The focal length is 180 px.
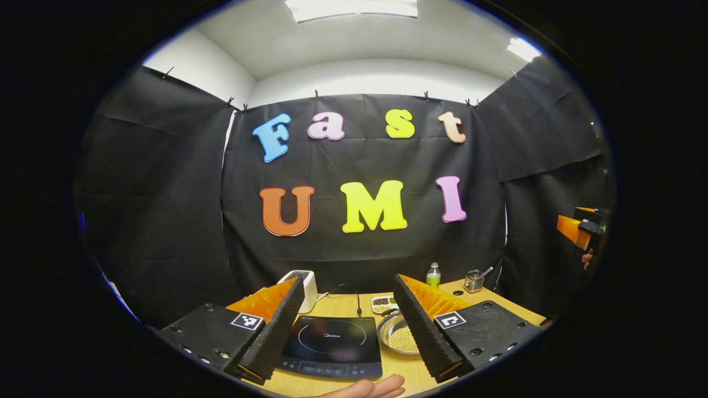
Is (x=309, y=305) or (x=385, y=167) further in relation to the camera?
(x=385, y=167)

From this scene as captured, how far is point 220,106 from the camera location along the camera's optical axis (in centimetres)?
92.2

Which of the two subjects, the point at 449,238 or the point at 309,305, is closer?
the point at 309,305

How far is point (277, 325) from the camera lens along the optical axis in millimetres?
70

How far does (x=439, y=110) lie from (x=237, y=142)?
1494 millimetres

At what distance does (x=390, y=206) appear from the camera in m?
0.944

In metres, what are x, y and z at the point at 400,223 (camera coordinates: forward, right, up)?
(0.922, 0.251, -0.150)

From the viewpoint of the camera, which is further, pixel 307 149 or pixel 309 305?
pixel 307 149

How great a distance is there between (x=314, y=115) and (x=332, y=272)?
1131 mm

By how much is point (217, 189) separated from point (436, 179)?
1371 mm

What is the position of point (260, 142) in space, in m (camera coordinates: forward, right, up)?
(1.041, -0.641, 0.441)

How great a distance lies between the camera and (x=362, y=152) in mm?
1015

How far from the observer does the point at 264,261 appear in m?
0.885

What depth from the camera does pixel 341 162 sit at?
1.004 metres

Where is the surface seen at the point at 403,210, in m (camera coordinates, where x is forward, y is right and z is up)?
(0.942, 0.270, -0.070)

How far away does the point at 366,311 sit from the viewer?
61.6 cm

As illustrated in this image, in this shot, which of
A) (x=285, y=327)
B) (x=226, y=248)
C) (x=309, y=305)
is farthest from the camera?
(x=226, y=248)

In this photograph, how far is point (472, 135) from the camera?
94.3cm

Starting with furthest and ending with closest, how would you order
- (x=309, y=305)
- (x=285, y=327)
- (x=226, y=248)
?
(x=226, y=248)
(x=309, y=305)
(x=285, y=327)

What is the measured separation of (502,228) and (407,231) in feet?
2.213

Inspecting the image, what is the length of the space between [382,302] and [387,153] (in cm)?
91.0

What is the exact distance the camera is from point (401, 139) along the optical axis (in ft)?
3.343

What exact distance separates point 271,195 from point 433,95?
1.453 metres
